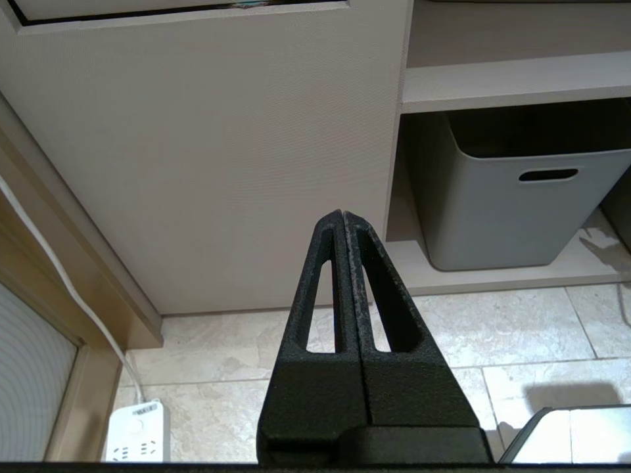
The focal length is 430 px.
Q1. Range to the point at column 241, row 366? Reply in plain English.
A1. The camera is 77.3 cm from the point at column 241, row 366.

Q2. How far away from the viewer does the point at column 227, row 416 sit? Reply in plain English.
A2. Around 72.1 cm.

Q3. Please identify which of the point at column 174, row 177 and the point at column 578, row 266 is nearest the camera. Reply in plain English.
A3. Looks like the point at column 174, row 177.

